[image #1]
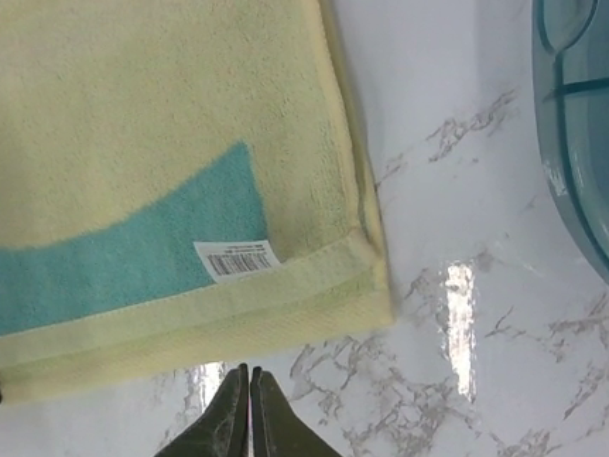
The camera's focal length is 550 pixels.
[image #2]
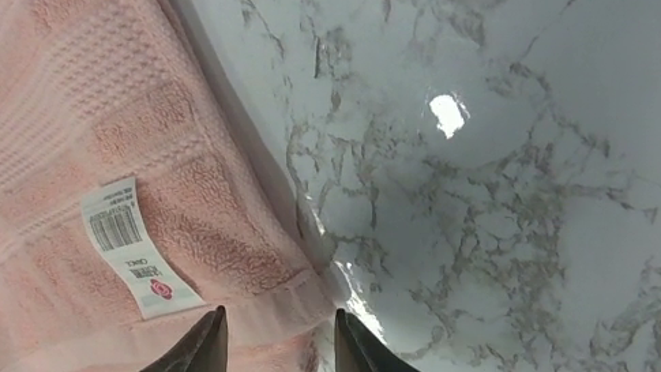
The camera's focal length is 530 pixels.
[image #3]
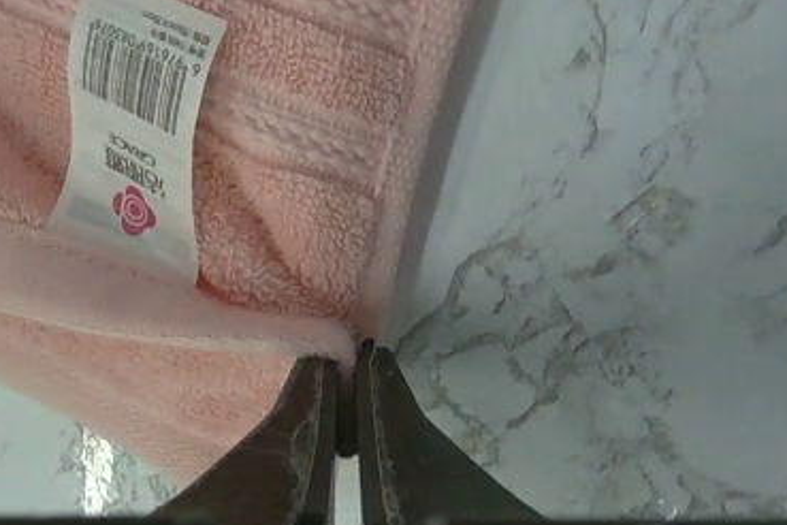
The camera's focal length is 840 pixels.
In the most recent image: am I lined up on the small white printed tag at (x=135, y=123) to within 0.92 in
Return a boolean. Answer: false
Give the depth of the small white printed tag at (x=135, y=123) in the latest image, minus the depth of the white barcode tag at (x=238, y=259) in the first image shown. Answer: -4.1 in
